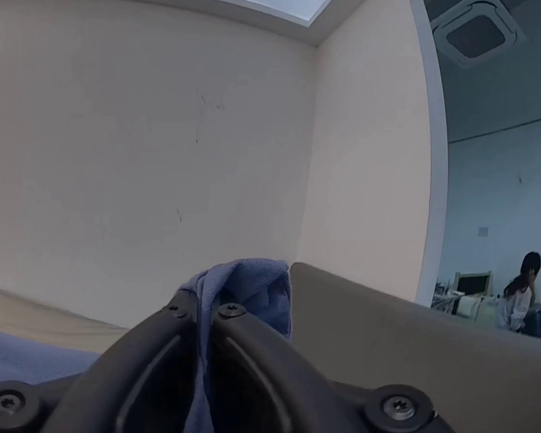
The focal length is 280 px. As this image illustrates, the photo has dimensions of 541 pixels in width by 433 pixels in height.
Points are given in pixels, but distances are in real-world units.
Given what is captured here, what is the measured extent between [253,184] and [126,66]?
96.2 centimetres

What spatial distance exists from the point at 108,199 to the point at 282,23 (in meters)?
1.430

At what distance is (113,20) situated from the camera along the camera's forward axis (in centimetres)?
112.2

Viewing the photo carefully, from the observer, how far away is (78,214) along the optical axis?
113.4 cm

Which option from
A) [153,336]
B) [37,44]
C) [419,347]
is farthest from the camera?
[37,44]

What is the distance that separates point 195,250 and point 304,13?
62.68 inches

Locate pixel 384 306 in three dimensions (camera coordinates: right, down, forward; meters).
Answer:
(0.384, 0.299, 0.853)

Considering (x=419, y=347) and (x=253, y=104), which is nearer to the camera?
(x=419, y=347)

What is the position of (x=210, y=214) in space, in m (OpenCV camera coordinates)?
(-0.306, -0.010, 1.388)

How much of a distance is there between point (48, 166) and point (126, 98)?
0.550 meters

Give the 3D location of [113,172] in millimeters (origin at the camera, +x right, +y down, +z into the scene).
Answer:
(-770, -204, 1194)

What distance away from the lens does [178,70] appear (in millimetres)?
1289

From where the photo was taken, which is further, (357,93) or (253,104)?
(253,104)

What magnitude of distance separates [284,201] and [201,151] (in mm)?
527

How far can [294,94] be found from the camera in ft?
5.090

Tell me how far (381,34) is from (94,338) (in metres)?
1.921

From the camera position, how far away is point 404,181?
3.050 feet

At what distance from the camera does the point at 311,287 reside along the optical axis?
129.1 centimetres

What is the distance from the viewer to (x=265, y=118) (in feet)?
4.873

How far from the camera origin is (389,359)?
76.1cm

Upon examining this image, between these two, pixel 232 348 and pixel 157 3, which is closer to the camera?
pixel 232 348

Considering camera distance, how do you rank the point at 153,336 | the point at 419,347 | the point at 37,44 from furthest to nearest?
the point at 37,44
the point at 419,347
the point at 153,336

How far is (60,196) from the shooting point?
1.092 m
